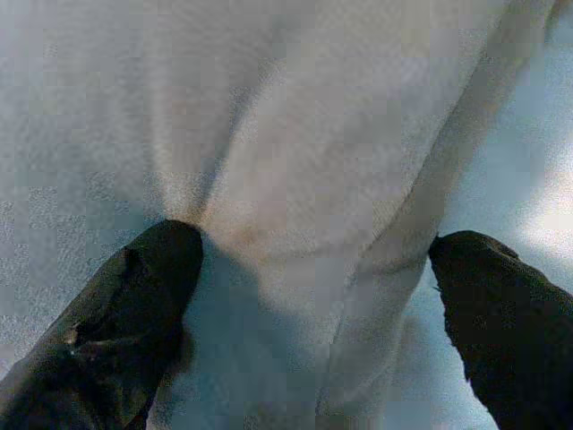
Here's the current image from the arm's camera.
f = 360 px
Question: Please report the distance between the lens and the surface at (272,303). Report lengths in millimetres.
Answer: 93

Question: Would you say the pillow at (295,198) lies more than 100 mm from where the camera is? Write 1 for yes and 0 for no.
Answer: 0

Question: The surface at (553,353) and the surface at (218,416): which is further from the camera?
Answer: surface at (218,416)

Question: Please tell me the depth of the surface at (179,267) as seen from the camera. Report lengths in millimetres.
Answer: 83

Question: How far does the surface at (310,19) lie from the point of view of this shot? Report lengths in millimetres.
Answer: 70

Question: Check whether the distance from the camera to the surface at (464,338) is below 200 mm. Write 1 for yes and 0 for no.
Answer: 1

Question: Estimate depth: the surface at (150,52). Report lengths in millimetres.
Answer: 74

